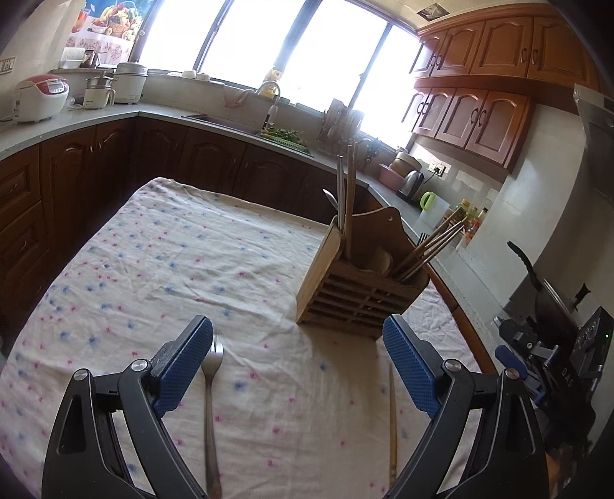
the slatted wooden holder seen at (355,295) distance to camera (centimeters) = 29
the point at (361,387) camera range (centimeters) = 26
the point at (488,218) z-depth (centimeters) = 77
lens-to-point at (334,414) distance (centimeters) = 22
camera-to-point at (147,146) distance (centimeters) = 107
